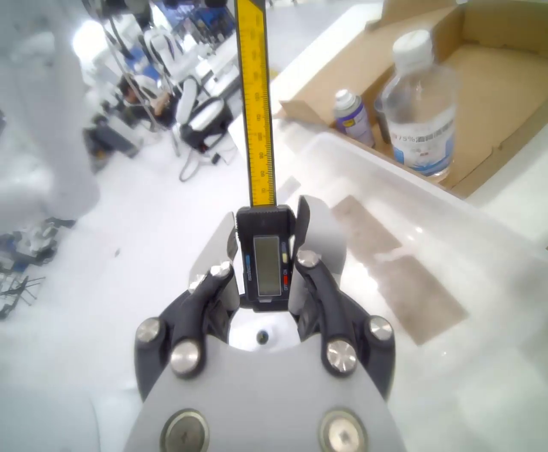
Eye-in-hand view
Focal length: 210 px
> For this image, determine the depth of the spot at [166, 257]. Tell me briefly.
It's 199 cm away.
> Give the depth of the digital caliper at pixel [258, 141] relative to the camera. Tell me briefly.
11 cm from the camera.
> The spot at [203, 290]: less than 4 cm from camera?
Nope
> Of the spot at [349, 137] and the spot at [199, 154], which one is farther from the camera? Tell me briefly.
The spot at [199, 154], I'd say.
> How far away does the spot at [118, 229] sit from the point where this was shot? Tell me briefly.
Maybe 300 cm.
